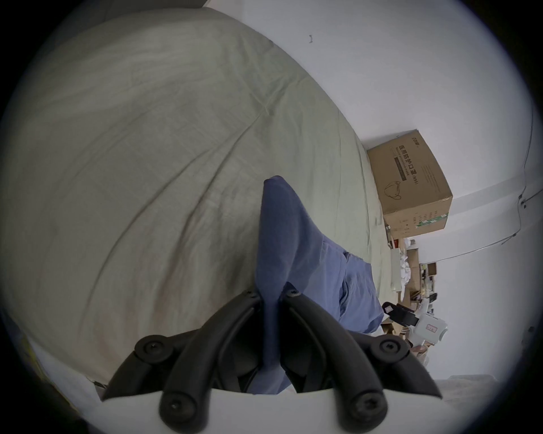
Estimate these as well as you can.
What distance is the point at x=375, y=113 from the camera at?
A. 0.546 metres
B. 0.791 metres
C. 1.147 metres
B.
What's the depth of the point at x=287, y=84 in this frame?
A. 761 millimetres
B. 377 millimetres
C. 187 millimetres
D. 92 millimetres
B.
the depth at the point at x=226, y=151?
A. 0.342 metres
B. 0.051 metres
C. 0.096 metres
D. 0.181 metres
D.
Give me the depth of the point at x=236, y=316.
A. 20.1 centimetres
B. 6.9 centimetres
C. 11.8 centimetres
B.
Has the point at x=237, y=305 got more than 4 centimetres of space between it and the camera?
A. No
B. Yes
B.
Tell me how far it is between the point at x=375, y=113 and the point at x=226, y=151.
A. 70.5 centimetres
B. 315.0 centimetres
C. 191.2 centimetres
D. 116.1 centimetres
D.
